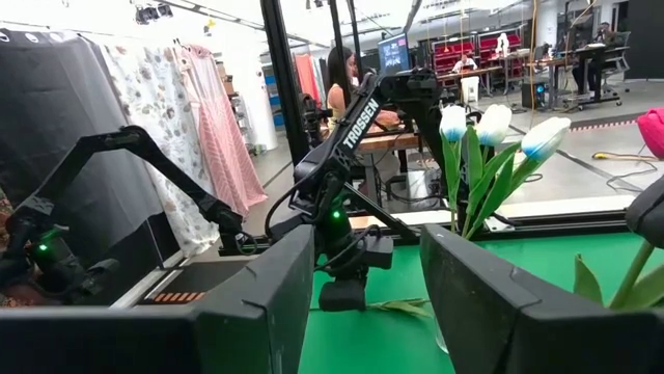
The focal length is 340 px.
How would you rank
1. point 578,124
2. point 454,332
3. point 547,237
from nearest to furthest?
1. point 454,332
2. point 547,237
3. point 578,124

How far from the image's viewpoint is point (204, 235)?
3301mm

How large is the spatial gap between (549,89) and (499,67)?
35.66 inches

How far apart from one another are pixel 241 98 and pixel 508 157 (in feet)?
16.414

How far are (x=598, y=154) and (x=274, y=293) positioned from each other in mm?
4488

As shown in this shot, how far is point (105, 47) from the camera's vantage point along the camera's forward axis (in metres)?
2.494

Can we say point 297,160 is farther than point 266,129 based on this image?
No

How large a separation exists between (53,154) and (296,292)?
2.550 m

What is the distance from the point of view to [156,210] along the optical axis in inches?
111.17

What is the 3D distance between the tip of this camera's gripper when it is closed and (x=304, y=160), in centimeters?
45.0

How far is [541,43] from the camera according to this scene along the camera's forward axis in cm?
522.1

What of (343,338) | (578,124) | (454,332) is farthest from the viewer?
(578,124)

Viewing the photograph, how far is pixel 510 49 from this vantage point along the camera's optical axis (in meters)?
5.275

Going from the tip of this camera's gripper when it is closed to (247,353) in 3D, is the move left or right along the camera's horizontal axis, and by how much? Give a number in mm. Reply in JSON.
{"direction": "left", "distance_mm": 23}

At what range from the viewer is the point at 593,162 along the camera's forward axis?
337.4cm

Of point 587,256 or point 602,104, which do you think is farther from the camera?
point 602,104

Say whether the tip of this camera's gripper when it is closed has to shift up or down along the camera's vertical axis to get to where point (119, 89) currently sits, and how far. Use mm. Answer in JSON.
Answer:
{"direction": "up", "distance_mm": 744}

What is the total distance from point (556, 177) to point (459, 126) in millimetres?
3481

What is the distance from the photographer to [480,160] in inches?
16.31

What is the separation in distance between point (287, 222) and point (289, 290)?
0.479 metres

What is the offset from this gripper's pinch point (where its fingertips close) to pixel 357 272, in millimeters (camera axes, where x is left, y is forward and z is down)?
(-34, 452, 127)

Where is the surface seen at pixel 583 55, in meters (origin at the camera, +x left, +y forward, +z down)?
(-3.947, 5.204, -2.017)

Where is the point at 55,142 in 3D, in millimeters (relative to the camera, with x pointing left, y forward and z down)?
(1675, 2031, -257)

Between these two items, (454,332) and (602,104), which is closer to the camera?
(454,332)

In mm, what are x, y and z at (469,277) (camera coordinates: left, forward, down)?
(-31, 74, 20)

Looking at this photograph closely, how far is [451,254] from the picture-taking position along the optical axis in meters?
0.082

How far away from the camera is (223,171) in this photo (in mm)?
3451
